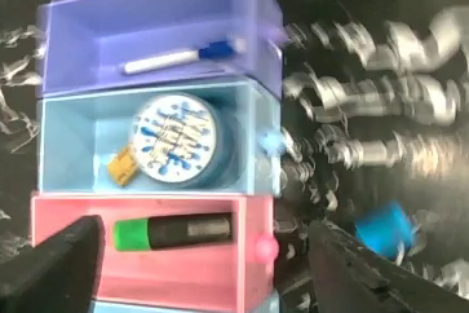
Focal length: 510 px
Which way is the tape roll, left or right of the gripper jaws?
left
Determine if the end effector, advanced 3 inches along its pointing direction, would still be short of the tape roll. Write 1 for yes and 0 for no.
1
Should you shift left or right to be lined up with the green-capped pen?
It's left for the green-capped pen.
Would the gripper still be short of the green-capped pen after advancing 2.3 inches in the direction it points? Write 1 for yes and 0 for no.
1
